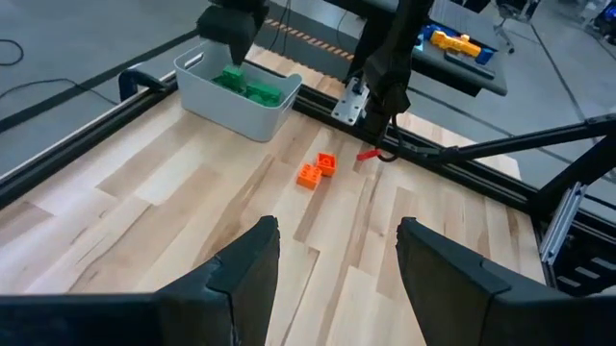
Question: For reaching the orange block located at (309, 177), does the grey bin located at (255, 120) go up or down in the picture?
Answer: down

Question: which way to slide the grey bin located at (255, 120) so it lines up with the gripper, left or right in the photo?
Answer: right

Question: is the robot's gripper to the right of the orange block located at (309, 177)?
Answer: Yes

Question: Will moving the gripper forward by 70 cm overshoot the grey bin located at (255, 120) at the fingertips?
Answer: Yes

